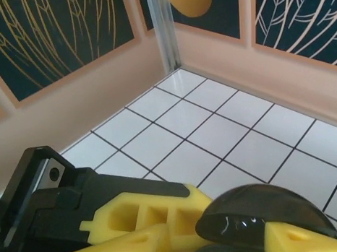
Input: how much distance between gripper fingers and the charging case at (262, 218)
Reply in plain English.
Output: The distance separating the charging case at (262, 218) from the fingertips is 1.7 centimetres.
